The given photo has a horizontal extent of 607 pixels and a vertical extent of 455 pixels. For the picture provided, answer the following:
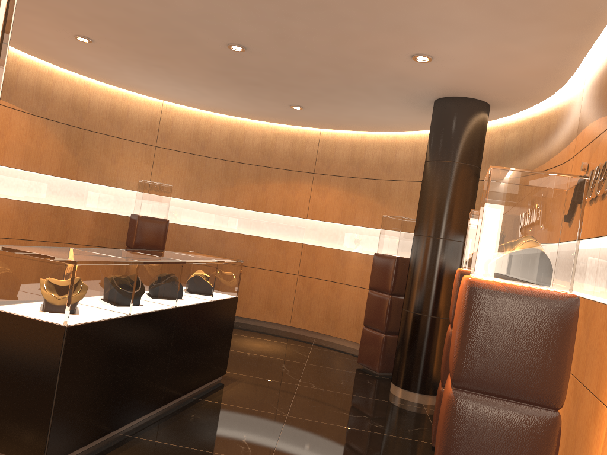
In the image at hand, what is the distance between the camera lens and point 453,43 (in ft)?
14.1

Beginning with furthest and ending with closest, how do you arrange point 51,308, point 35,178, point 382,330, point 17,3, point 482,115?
point 35,178 > point 382,330 > point 482,115 > point 17,3 > point 51,308

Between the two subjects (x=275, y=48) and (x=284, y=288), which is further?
(x=284, y=288)

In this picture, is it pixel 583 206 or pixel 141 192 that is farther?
pixel 141 192

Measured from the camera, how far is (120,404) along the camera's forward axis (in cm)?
359

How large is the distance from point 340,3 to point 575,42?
1786mm

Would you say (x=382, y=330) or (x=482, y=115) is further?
(x=382, y=330)

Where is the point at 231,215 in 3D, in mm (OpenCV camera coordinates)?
(-1181, -190, 8620)

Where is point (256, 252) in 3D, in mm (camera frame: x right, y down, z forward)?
(-772, 403, 8612)

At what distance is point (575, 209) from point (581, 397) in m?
1.56

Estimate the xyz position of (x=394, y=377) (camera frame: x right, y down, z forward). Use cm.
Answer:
(101, 166, 581)

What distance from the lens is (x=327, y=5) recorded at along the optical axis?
3.96 metres

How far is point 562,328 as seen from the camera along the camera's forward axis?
7.13 feet

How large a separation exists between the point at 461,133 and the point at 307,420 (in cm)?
332

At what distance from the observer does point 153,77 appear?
22.5 ft

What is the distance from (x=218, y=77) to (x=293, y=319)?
13.1ft

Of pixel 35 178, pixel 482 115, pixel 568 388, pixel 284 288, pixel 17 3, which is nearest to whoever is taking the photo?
pixel 568 388

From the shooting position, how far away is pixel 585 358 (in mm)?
3225

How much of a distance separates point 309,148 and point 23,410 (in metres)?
6.24

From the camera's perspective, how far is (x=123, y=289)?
3440 mm

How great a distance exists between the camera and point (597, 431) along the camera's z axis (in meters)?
2.81

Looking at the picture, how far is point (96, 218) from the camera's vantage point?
25.7 ft

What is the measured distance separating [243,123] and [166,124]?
1.24 meters
